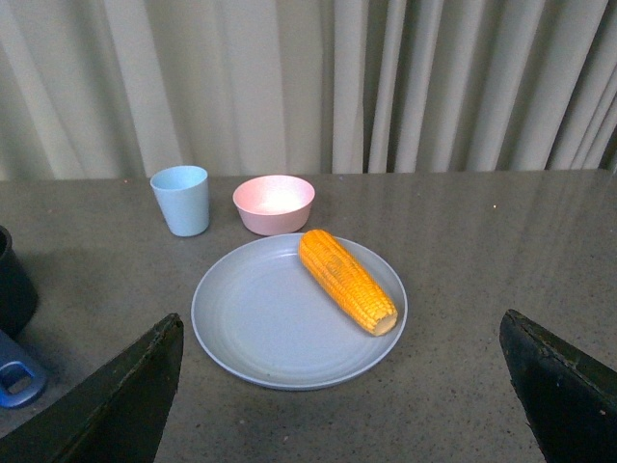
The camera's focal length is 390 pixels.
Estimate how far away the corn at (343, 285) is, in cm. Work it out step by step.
True size: about 4.7 cm
Edge pixels: (331, 297), (363, 267)
Size in pixels = sqrt((363 - 331)^2 + (297 - 267)^2) = 44 px
Distance = focal length * true size / size in pixels = 390 * 4.7 / 44 = 41.7 cm
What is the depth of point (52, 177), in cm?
74.3
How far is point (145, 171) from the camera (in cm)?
73.4
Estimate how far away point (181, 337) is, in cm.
10.0
